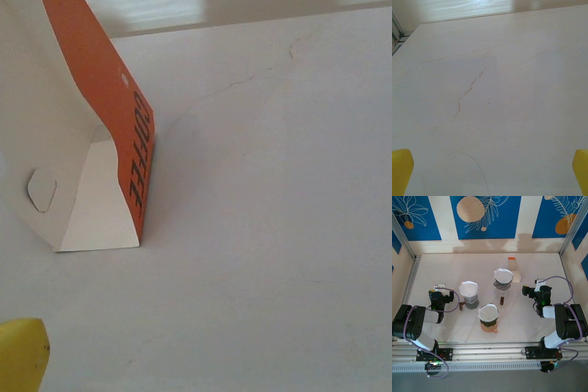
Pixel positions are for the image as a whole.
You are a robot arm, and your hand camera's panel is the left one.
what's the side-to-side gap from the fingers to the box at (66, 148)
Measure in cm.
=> left: 10.7 cm
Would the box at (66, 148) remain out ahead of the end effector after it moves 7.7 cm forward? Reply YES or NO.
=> YES
